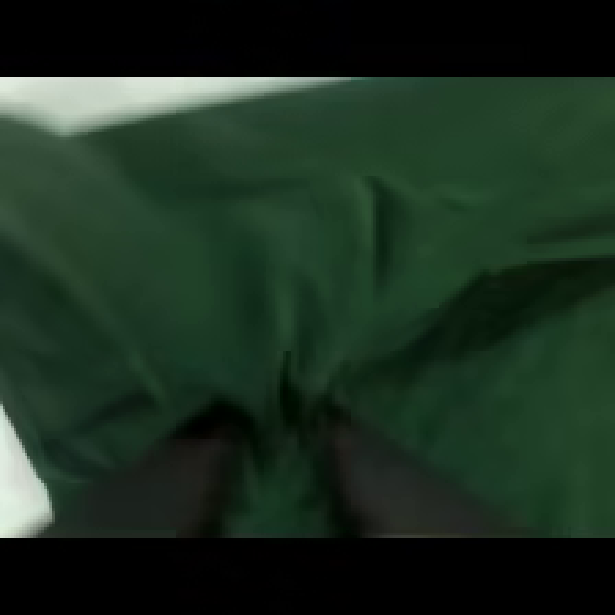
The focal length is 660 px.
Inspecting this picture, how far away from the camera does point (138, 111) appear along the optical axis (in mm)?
256

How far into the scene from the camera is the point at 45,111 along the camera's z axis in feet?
0.82

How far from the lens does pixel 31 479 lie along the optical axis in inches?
10.67
